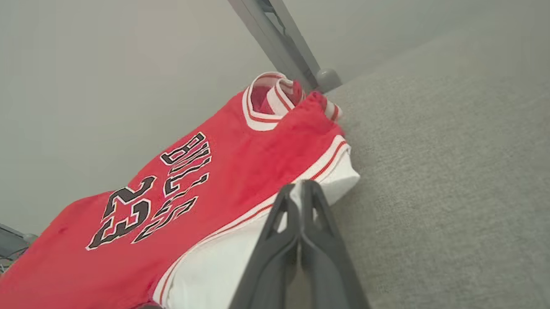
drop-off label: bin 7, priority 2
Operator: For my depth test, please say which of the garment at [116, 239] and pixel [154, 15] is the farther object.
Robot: pixel [154, 15]
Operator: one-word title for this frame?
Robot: Jersey
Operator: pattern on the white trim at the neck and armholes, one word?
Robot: Stripes
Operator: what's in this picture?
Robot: A red and white Bulls 23 jersey lies on a grey surface, with dark gripper fingers in front of it.
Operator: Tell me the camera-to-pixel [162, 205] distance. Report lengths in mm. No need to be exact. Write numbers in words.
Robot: two hundred ninety-nine millimetres
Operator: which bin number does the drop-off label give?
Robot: The drop-off label gives bin 7.
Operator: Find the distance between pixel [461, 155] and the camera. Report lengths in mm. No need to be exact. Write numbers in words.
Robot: one hundred sixty-one millimetres
